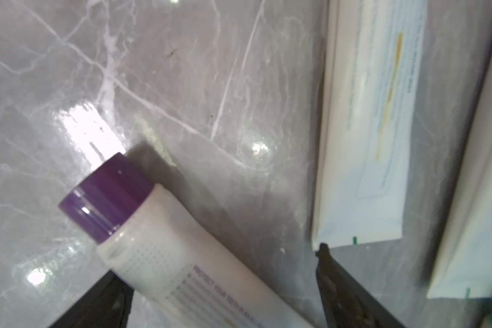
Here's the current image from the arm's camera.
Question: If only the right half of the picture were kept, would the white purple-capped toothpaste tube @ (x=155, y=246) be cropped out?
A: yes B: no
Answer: A

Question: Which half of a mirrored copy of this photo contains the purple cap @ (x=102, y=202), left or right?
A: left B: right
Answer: B

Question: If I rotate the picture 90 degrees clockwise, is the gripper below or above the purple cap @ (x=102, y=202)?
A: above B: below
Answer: B

